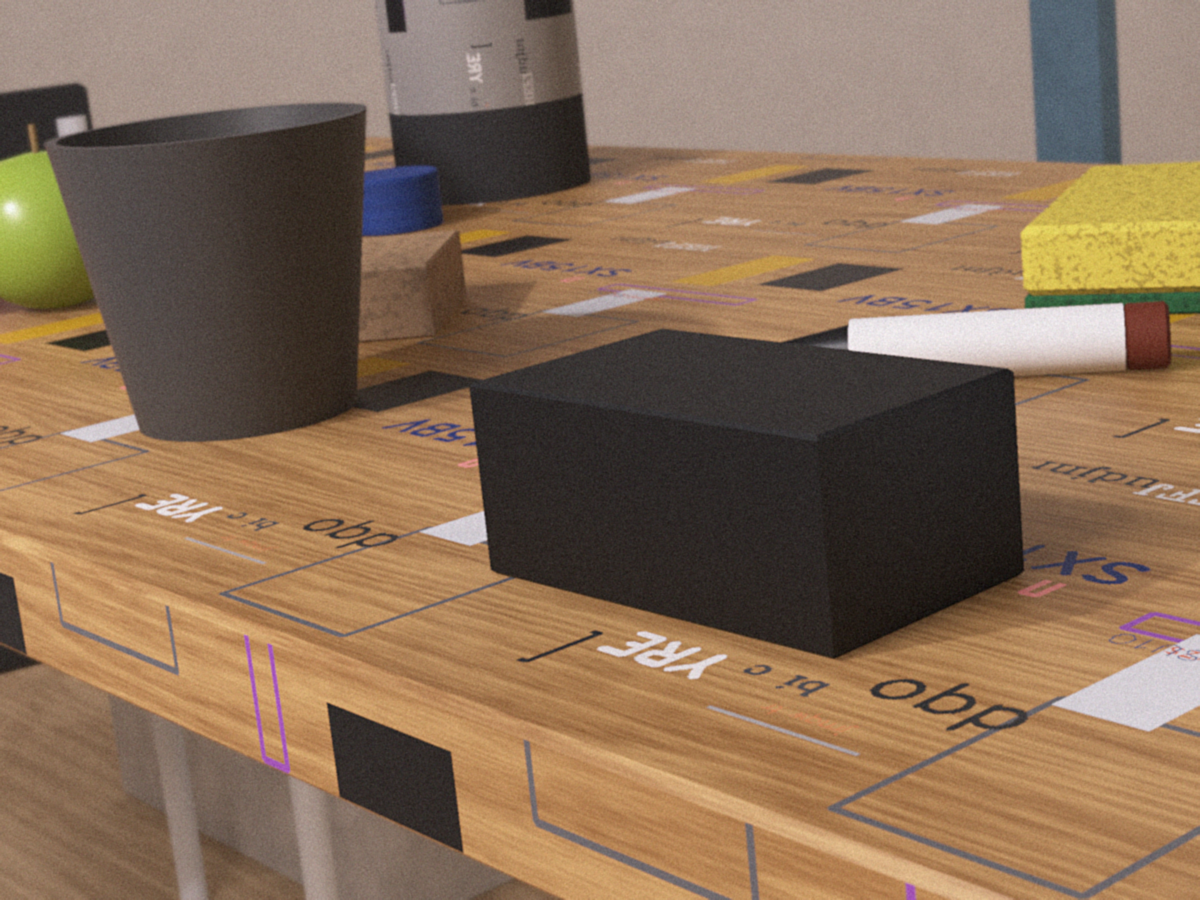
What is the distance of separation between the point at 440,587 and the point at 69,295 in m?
0.394

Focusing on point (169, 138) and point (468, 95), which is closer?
point (169, 138)

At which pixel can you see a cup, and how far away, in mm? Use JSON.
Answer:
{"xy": [225, 262], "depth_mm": 539}

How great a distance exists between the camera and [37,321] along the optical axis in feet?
2.504

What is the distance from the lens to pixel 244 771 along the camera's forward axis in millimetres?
2316

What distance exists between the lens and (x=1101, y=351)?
527mm

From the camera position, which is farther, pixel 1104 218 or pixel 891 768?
pixel 1104 218

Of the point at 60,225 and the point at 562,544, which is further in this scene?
the point at 60,225

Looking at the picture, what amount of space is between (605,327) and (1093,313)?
171 mm

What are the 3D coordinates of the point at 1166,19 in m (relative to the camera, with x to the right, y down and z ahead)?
(0.806, -0.613, 3.088)

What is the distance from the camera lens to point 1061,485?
17.52 inches

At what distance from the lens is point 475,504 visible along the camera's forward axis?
0.475 metres

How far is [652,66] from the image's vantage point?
3289 mm

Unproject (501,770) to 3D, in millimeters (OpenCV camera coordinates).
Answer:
(-16, 52, 353)

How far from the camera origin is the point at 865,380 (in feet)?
1.261

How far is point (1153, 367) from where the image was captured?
0.530 meters

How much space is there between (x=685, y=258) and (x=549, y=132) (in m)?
0.211

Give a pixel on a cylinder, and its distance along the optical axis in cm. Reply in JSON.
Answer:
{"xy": [401, 200], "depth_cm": 87.6}

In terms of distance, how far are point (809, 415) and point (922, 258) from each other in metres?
0.359
